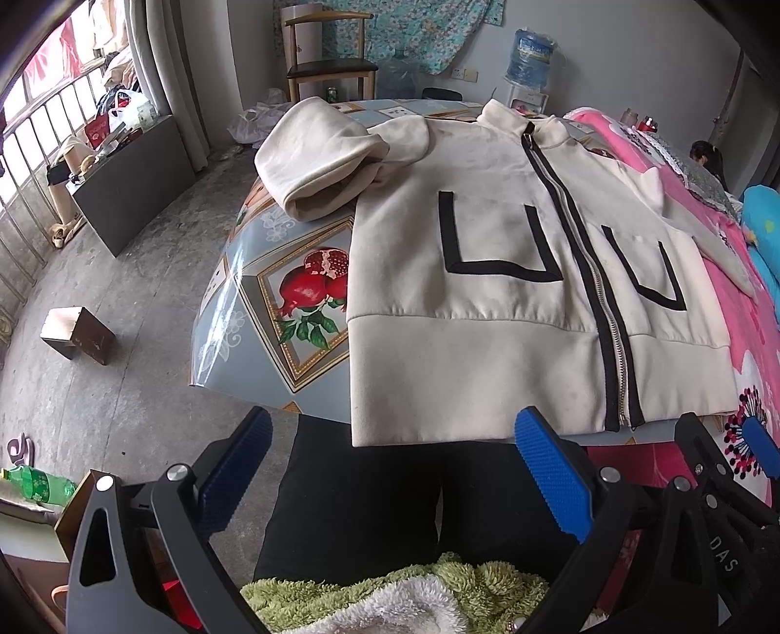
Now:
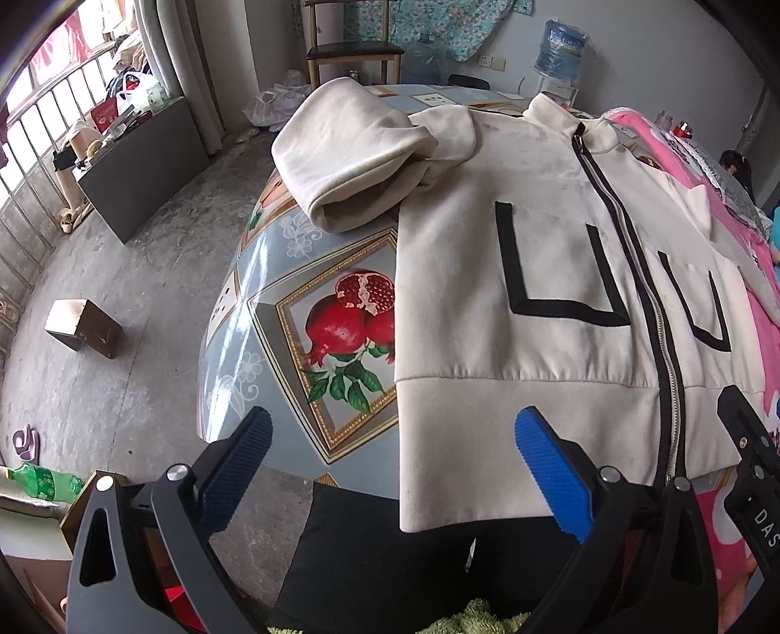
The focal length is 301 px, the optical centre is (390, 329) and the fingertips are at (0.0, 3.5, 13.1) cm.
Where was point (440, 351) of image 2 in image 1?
[381, 297]
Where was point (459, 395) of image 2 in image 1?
[397, 328]
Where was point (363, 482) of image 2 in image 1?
[322, 406]
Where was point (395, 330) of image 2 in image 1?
[348, 286]
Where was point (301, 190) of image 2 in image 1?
[278, 190]
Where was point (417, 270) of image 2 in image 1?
[366, 242]
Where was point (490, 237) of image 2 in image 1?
[431, 218]
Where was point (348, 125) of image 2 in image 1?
[316, 137]
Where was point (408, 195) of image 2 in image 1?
[364, 190]
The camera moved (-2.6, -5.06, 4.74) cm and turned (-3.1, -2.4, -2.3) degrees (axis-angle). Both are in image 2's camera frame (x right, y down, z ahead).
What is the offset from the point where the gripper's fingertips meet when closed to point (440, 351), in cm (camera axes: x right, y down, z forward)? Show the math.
In image 1: (381, 297)
Lens distortion: small
Corrected for the turn = (381, 297) rotated by (3.1, 2.4, 2.3) degrees = (395, 280)
Shift in y = 280 - 351 = -71 px
Pixels from centre = 280 - 329 = -49 px
Depth = (focal length · move down - pixels from centre · move ahead) / shift = (301 · (-5.06) - (-49) · 4.74) / (-71) = (-1523.06 - (-232.26)) / (-71) = -1290.8 / (-71) = 18.2 cm
Right of the camera = (x - centre x) · depth / focal length = (440 - 390) · 18.2 / 301 = 3.0 cm
Down from the camera = (y - centre y) · depth / focal length = (351 - 329) · 18.2 / 301 = 1.3 cm
From the fingertips = (right, down, depth) - fingertips = (3.0, 1.3, 18.2) - (0.0, 3.5, 13.1) = (3.0, -2.2, 5.1) cm
Is that point where the fingertips would close? no
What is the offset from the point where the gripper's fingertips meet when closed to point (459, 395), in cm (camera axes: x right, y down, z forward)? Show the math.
In image 1: (397, 328)
Lens distortion: small
Corrected for the turn = (397, 328) rotated by (3.1, 2.4, 2.3) degrees = (410, 312)
Shift in y = 312 - 395 = -83 px
Pixels from centre = 312 - 329 = -17 px
Depth = (focal length · move down - pixels from centre · move ahead) / shift = (301 · (-5.06) - (-17) · 4.74) / (-83) = (-1523.06 - (-80.58)) / (-83) = -1442.48 / (-83) = 17.4 cm
Right of the camera ≈ 4.1 cm
Down from the camera ≈ 3.9 cm
From the fingertips = (right, down, depth) - fingertips = (4.1, 3.9, 17.4) - (0.0, 3.5, 13.1) = (4.1, 0.4, 4.3) cm
Is that point where the fingertips would close? no
